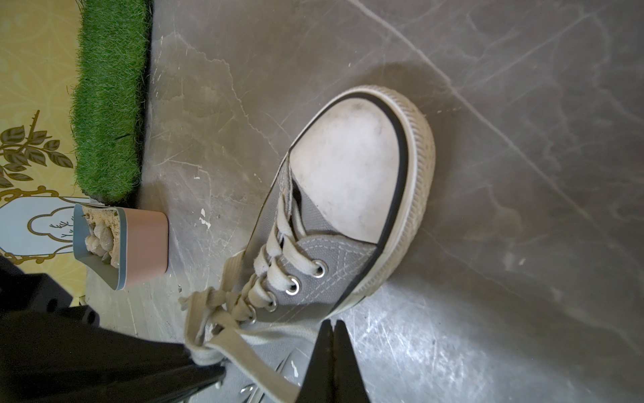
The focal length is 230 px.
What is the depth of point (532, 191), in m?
0.099
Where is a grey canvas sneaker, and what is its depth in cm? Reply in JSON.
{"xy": [340, 216], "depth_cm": 10.2}
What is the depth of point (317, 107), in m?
0.164
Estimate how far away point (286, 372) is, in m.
0.175
